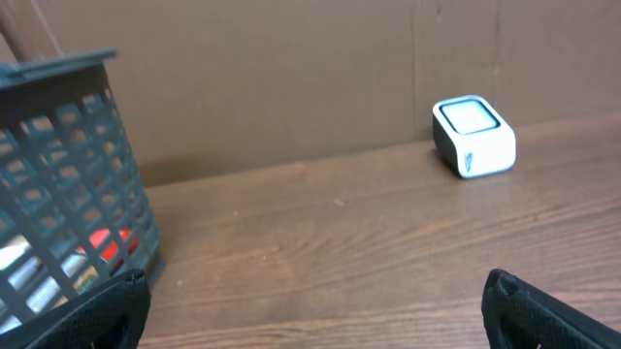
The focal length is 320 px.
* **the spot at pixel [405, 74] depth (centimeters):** 58.0
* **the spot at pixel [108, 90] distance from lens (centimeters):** 34.4
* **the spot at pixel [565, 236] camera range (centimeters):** 35.1
